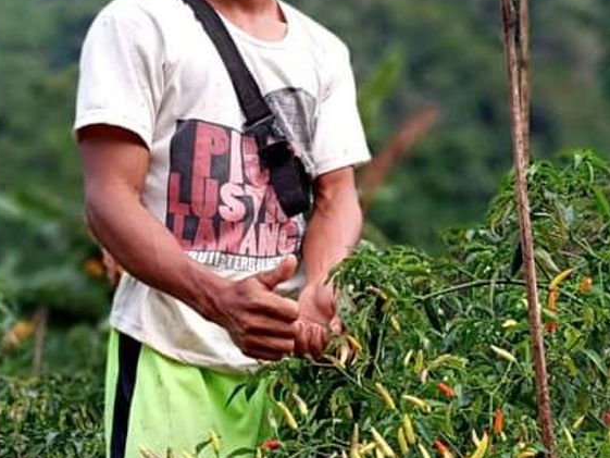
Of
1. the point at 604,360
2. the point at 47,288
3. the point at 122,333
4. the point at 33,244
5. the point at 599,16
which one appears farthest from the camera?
the point at 599,16

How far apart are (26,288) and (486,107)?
18.5 metres

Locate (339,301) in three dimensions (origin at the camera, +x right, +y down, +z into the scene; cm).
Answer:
(5, 9, 226)

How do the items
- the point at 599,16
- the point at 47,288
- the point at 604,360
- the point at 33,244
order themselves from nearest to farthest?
1. the point at 604,360
2. the point at 47,288
3. the point at 33,244
4. the point at 599,16

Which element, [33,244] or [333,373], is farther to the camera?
[33,244]

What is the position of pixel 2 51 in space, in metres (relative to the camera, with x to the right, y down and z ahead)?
(-4.72, -2.77, 27.30)

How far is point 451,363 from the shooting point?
83.6 inches

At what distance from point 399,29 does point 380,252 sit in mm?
26547

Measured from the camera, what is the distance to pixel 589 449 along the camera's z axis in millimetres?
1968

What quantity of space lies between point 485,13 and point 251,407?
94.0 ft

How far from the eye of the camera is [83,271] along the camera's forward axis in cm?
1068

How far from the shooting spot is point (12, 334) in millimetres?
4255

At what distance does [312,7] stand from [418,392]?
967 inches

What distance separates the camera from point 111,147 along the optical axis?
7.85 ft

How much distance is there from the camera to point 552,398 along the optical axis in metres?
2.12

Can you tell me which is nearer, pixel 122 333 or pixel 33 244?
pixel 122 333

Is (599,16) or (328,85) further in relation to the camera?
(599,16)

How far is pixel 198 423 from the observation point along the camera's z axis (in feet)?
8.04

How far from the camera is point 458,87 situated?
1093 inches

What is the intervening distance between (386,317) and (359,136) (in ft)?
1.77

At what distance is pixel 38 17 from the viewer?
2600cm

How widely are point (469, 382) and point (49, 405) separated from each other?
1359mm

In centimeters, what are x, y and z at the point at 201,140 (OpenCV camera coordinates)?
(-15, -12, 247)
